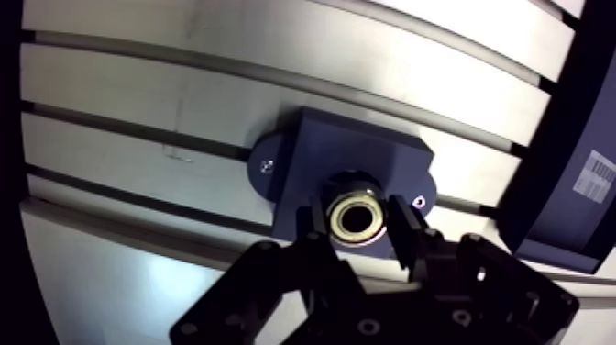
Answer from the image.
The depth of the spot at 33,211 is 21.5 centimetres.
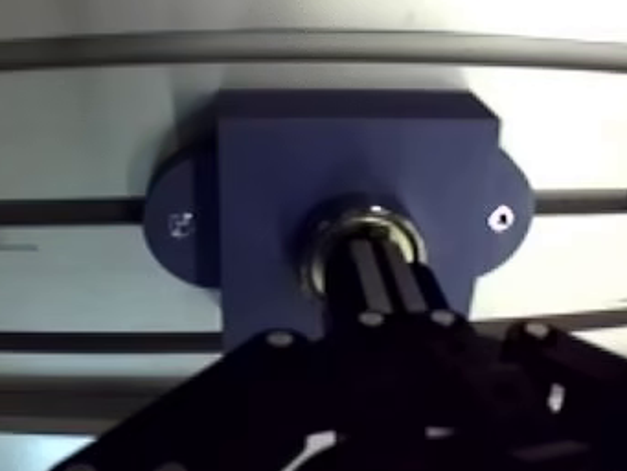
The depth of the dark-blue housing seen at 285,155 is 17.9 centimetres.
